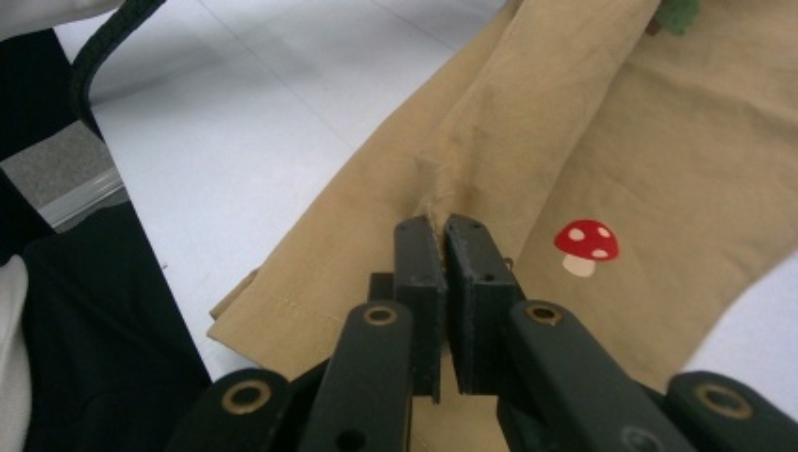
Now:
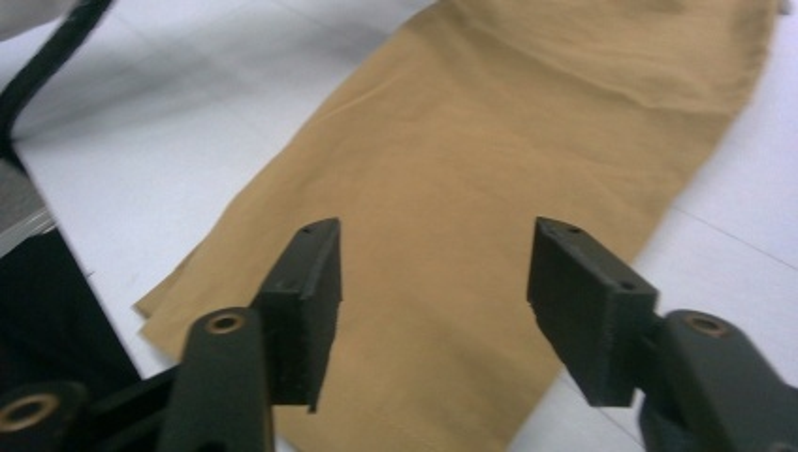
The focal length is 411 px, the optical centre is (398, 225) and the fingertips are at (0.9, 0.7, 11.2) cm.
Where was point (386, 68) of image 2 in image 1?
[474, 61]
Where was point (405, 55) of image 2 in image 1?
[497, 42]
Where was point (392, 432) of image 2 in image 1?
out of view
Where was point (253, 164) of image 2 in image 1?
[328, 167]
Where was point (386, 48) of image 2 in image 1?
[476, 38]
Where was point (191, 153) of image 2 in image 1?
[266, 147]
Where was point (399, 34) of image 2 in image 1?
[494, 20]
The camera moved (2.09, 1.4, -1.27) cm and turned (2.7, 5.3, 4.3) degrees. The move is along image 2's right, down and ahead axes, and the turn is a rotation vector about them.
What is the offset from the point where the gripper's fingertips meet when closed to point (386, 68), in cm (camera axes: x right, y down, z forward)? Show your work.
In image 1: (474, 61)
Lens distortion: small
With the camera's turn undone = (474, 61) rotated by (-2.7, -5.3, -4.3) degrees = (423, 81)
Parallax in x = 423 − 386 = 37 px
Pixels from centre = 423 − 398 = 25 px
Depth = (focal length × move right − pixels from centre × move ahead) ÷ parallax = (411 × 2.09 − 25 × (-1.27)) ÷ 37 = (858.99 − (-31.75)) ÷ 37 = 890.74 ÷ 37 = 24.1 cm
Right of the camera = (x − centre x) × depth ÷ focal length = (386 − 398) × 24.1 ÷ 411 = -0.7 cm
Down from the camera = (y − centre y) × depth ÷ focal length = (68 − 225) × 24.1 ÷ 411 = -9.2 cm
From the fingertips = (right, down, depth) − fingertips = (-0.7, -9.2, 24.1) − (0.9, 0.7, 11.2) = (-1.6, -9.9, 12.9) cm
Is that point where the fingertips would close? no
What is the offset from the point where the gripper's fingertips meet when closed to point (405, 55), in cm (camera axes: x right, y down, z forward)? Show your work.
In image 1: (497, 42)
Lens distortion: small
With the camera's turn undone = (497, 42) rotated by (-2.7, -5.3, -4.3) degrees = (443, 62)
Parallax in x = 443 − 405 = 38 px
Pixels from centre = 443 − 398 = 45 px
Depth = (focal length × move right − pixels from centre × move ahead) ÷ parallax = (411 × 2.09 − 45 × (-1.27)) ÷ 38 = (858.99 − (-57.15)) ÷ 38 = 916.14 ÷ 38 = 24.1 cm
Right of the camera = (x − centre x) × depth ÷ focal length = (405 − 398) × 24.1 ÷ 411 = 0.4 cm
Down from the camera = (y − centre y) × depth ÷ focal length = (55 − 225) × 24.1 ÷ 411 = -10.0 cm
From the fingertips = (right, down, depth) − fingertips = (0.4, -10.0, 24.1) − (0.9, 0.7, 11.2) = (-0.5, -10.7, 12.9) cm
Is that point where the fingertips would close? no
